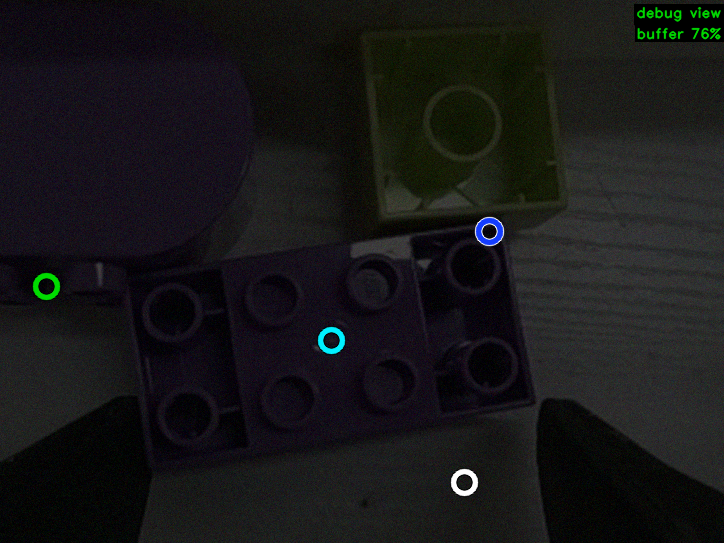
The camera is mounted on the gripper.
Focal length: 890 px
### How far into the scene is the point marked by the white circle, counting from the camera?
About 16.1 centimeters from the camera.

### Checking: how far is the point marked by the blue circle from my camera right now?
About 14.9 centimeters from the camera.

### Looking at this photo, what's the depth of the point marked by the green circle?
15.8 centimeters.

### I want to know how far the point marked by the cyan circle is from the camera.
Close to 14.2 centimeters.

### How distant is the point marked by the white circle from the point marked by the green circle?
I'd say 8.3 centimeters.

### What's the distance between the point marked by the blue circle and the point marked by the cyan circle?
approx 3.3 centimeters

